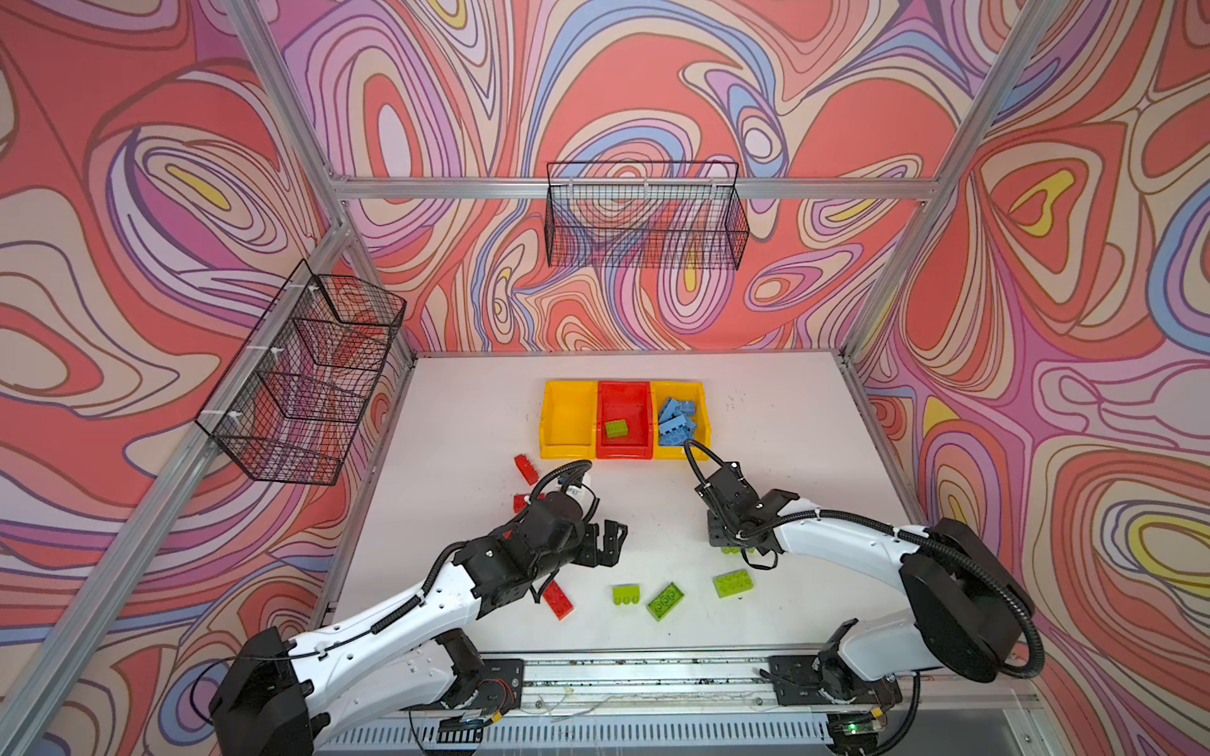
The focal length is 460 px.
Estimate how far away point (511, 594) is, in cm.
56.4
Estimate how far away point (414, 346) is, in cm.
126.3
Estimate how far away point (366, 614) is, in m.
0.475
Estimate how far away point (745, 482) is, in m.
0.819
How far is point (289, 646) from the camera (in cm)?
43.2
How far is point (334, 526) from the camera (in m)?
0.949
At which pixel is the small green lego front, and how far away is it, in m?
(621, 595), 0.819 m
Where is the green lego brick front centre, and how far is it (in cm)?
(668, 600), 81.8 cm
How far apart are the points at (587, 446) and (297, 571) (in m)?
0.578
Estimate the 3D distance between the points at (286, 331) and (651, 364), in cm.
83.8
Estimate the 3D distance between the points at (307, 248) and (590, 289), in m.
0.592
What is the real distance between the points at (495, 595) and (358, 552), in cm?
49.5
